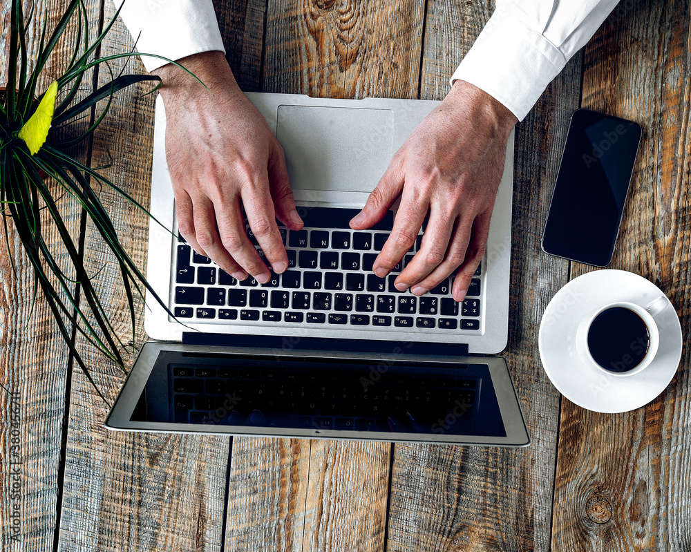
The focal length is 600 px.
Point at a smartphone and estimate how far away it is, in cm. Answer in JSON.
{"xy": [591, 188], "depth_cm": 56.1}
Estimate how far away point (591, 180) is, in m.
0.561
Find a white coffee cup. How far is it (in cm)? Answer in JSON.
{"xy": [646, 319], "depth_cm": 51.8}
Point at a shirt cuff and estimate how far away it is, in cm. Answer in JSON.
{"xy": [510, 63], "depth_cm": 51.7}
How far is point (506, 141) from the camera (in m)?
0.546
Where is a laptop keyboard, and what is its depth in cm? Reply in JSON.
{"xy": [322, 284], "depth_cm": 53.2}
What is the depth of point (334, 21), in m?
0.581
